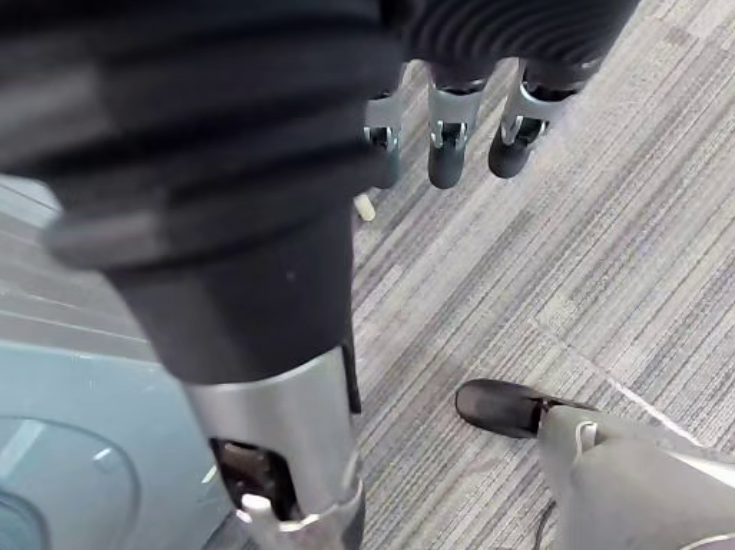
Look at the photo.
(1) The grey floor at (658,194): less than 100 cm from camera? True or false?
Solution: True
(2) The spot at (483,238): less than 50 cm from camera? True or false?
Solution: False
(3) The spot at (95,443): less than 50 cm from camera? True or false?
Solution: True
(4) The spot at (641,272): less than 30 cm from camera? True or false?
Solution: False
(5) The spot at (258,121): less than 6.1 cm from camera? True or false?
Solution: True
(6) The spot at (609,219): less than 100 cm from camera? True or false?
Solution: True
